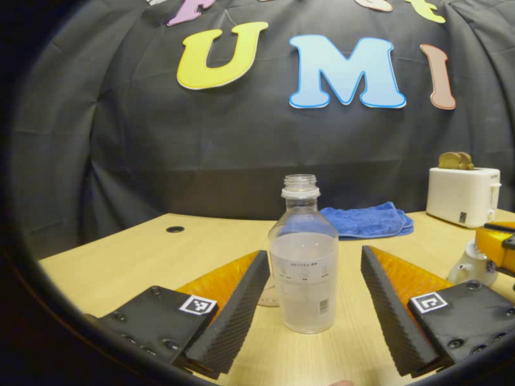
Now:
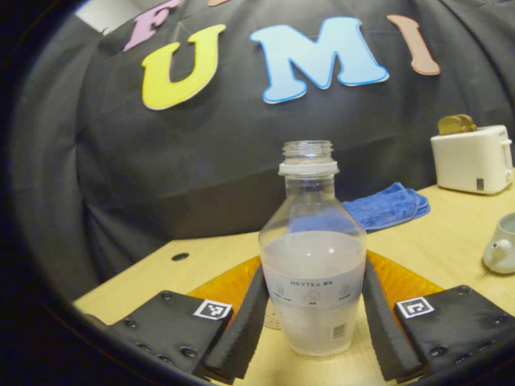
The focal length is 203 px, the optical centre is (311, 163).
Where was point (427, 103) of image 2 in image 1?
[436, 134]
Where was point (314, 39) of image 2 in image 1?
[347, 56]
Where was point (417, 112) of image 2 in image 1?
[424, 141]
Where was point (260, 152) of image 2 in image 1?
[274, 149]
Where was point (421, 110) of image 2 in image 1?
[428, 140]
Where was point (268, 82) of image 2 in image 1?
[297, 87]
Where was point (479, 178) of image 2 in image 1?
[463, 212]
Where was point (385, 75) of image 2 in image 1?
[402, 103]
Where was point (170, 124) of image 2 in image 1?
[197, 104]
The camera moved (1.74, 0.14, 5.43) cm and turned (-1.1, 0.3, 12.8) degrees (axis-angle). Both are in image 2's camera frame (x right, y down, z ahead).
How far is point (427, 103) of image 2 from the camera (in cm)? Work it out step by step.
Match in image 1: (436, 134)
Lens distortion: too large to triangulate
Depth ≈ 55.5 cm
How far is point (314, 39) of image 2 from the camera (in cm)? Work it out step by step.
Match in image 1: (347, 56)
Lens distortion: too large to triangulate
Depth ≈ 52.5 cm
